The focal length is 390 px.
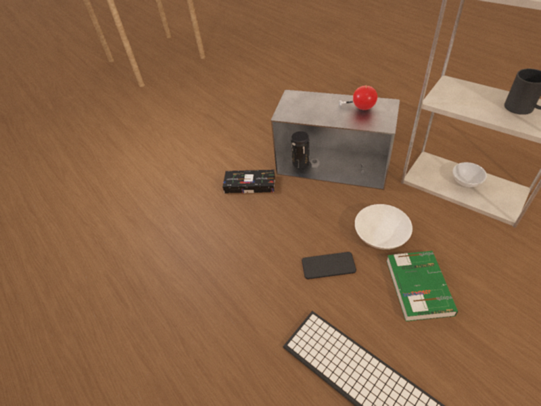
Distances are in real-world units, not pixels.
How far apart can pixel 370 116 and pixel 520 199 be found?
1.868 feet

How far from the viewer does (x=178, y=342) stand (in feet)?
3.540

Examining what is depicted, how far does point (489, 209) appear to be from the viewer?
1271 mm

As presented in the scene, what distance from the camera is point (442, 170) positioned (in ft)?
4.607

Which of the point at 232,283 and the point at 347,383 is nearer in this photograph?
the point at 347,383

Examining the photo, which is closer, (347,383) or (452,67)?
(347,383)

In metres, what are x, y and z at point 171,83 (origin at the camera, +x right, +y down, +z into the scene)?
(-0.509, -0.614, 2.004)

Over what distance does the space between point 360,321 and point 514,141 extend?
3.225 feet

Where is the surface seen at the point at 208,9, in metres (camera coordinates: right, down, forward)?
(-0.412, -1.285, 2.594)

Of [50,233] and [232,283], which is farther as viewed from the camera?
[50,233]

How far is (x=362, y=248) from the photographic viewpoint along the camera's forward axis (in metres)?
1.231

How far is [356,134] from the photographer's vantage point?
1.469m

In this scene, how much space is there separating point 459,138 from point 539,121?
0.480 m

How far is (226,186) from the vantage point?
141.8 cm

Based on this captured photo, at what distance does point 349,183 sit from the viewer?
1.419 metres

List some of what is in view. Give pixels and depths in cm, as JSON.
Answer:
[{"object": "jar", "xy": [300, 149], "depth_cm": 141.6}, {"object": "box", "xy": [249, 181], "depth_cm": 142.4}, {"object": "bowl", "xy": [468, 174], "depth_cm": 137.4}, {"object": "book", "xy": [420, 286], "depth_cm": 109.4}]

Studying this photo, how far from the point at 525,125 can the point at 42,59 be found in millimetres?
2490

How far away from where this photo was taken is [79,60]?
2.266m
